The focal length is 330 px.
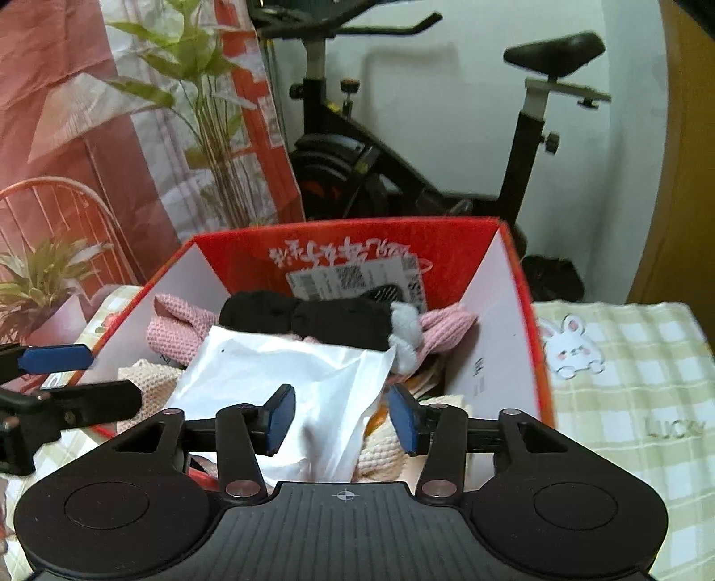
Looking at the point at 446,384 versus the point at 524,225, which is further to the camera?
the point at 524,225

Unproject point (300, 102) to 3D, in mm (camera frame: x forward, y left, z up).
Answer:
(888, 128, 652)

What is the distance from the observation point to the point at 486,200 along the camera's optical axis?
768 millimetres

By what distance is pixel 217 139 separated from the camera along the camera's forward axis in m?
0.67

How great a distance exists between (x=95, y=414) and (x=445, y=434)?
0.14 metres

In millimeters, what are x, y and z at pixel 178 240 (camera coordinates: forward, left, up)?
(676, 364, 159)

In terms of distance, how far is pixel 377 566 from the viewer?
38 mm

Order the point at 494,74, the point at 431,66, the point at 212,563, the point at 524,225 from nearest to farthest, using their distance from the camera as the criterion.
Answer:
the point at 212,563 → the point at 494,74 → the point at 431,66 → the point at 524,225

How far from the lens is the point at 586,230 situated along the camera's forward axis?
86.4cm

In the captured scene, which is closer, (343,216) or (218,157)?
(218,157)

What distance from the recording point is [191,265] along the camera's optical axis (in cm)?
32.3

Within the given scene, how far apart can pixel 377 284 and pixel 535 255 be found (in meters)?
1.00

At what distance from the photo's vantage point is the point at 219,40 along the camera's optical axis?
0.56 meters

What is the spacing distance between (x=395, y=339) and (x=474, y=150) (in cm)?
98.0

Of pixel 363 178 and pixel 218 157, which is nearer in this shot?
pixel 218 157

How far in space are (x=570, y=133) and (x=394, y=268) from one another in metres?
0.91

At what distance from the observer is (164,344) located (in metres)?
0.24

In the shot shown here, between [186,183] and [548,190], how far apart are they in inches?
40.89

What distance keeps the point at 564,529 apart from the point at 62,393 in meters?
0.17

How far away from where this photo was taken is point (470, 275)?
0.28 m

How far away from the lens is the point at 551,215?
91.1cm

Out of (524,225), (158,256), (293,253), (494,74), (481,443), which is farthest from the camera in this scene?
(524,225)

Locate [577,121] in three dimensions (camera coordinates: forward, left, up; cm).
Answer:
(67.8, -69.7, 56.2)
